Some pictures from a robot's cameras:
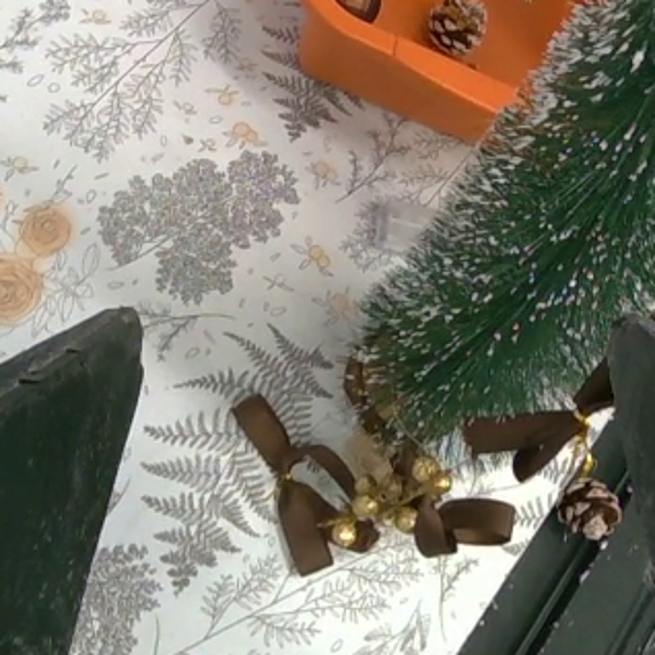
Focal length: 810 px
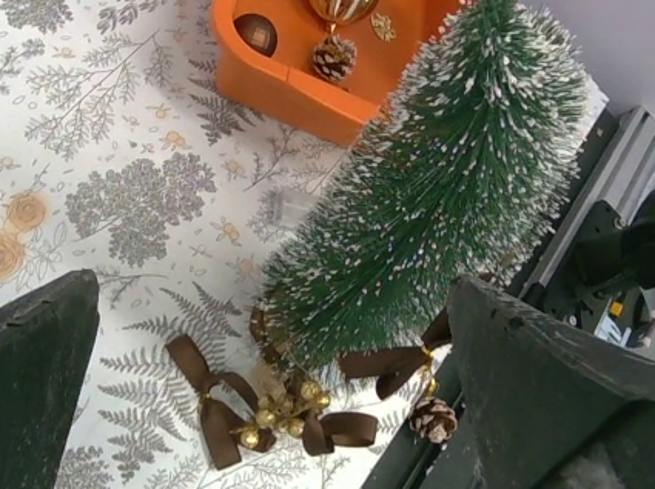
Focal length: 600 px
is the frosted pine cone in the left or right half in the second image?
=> Right
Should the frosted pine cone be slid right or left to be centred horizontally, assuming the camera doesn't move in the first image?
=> Left
